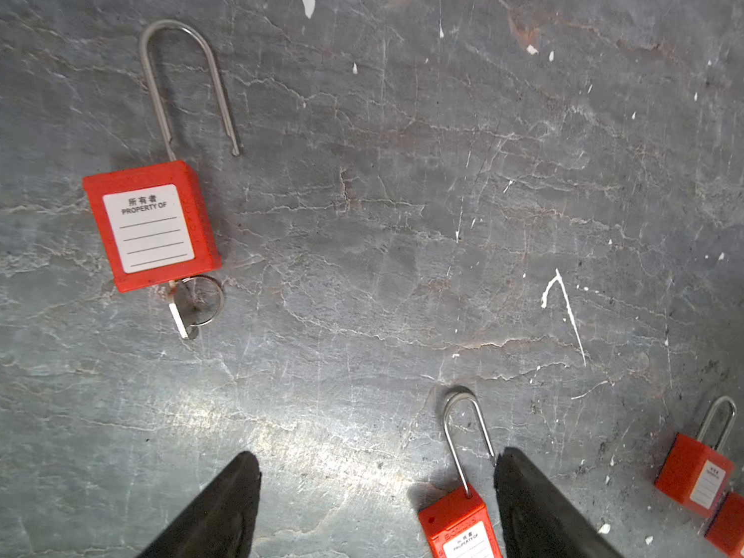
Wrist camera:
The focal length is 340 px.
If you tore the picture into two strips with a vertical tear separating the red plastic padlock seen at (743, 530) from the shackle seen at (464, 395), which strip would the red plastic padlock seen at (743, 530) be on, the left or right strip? Right
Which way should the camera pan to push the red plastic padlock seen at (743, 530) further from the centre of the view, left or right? Left
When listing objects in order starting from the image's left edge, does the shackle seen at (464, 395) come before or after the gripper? After
